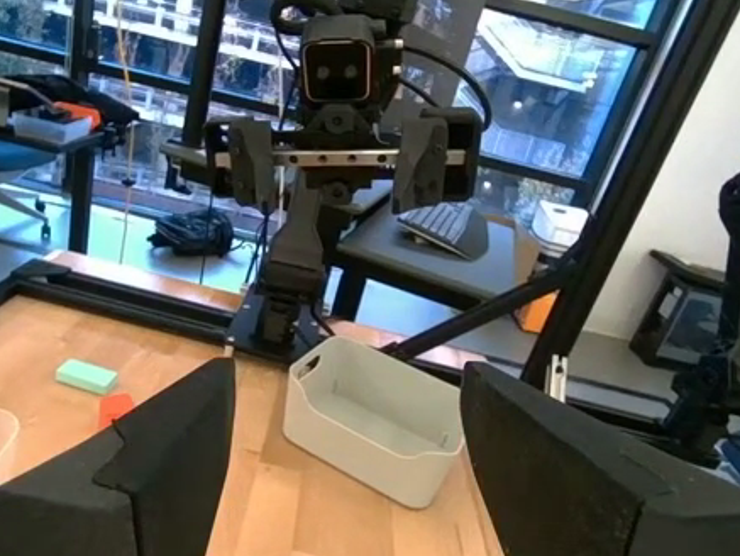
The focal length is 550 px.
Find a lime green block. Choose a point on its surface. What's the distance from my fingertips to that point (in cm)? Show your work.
Where the fingertips would meet: pixel (350, 385), depth ≈ 11.0 cm
Lime green block: pixel (93, 378), depth ≈ 62.7 cm
Forward = object depth - fingertip depth = 62.7 - 11.0 = 51.7 cm
Right of the fingertips ≈ -24.6 cm
Down from the fingertips ≈ 8.3 cm
Total distance = √(forward² + right² + down²) = √(51.7² + (-24.6)² + 8.3²) = 57.9 cm
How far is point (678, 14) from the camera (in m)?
2.952
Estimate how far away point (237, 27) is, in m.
3.157
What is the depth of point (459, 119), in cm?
36.4
